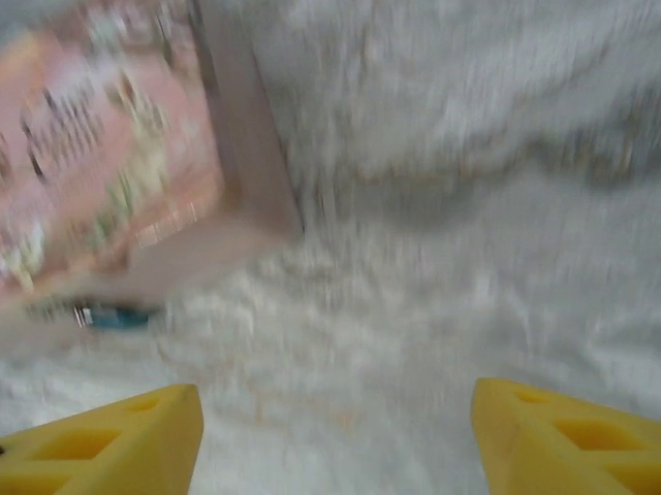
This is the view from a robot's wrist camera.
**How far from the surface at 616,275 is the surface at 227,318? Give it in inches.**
8.2 in

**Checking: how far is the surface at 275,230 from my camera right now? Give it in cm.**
21.7 cm

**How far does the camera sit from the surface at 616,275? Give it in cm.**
18.1 cm

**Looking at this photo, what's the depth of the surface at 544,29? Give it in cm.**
21.9 cm

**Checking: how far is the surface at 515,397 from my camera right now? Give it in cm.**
7.9 cm

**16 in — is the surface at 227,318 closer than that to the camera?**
yes

